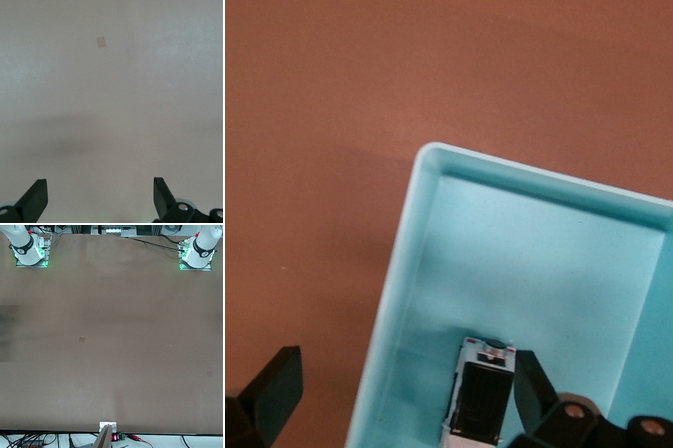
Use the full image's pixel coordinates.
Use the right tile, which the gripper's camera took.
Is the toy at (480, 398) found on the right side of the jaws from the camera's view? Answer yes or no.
Yes
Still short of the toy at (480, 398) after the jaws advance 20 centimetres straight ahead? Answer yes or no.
No
